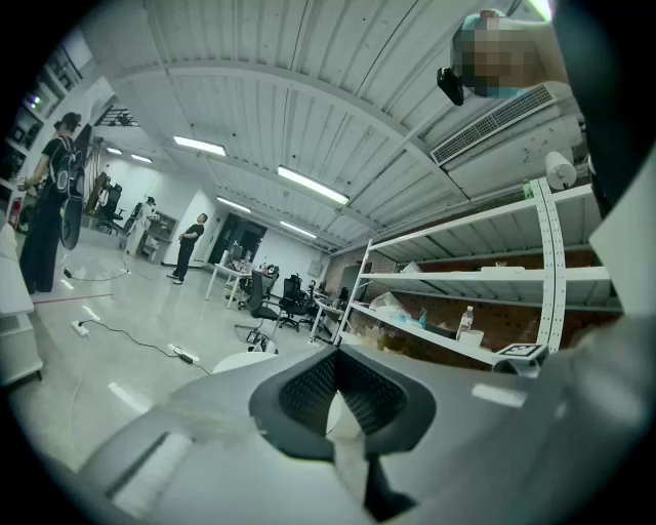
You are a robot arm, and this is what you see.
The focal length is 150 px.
The spot at pixel (x=261, y=154) or the spot at pixel (x=289, y=324), farther from camera?
a. the spot at pixel (x=289, y=324) b. the spot at pixel (x=261, y=154)
Answer: a
The spot at pixel (x=276, y=259) or the spot at pixel (x=294, y=199), farther from camera?
a. the spot at pixel (x=294, y=199) b. the spot at pixel (x=276, y=259)
Answer: b
The spot at pixel (x=202, y=261) or the spot at pixel (x=193, y=285), farther from camera?
a. the spot at pixel (x=202, y=261) b. the spot at pixel (x=193, y=285)
Answer: a
